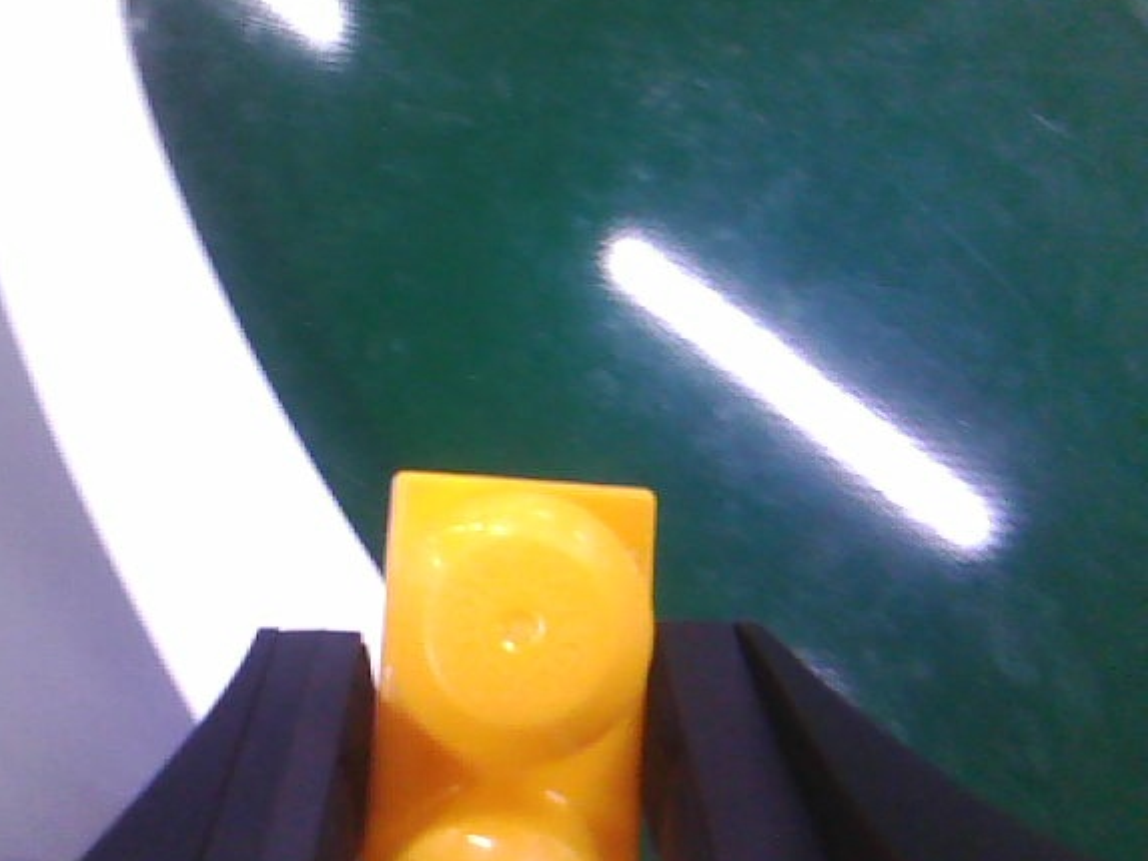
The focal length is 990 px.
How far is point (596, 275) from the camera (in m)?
0.377
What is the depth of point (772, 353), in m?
0.369
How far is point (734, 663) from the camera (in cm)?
11.0
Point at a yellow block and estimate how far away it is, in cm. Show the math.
Location: (499, 845)
Opposite edges: (380, 708), (640, 727)
Apparent size = √((640 − 380)² + (727 − 708)²) = 261 px
True size ≈ 2.9 cm
Distance from the camera = focal length × true size ÷ apparent size = 990 × 2.9 ÷ 261 = 11.0 cm
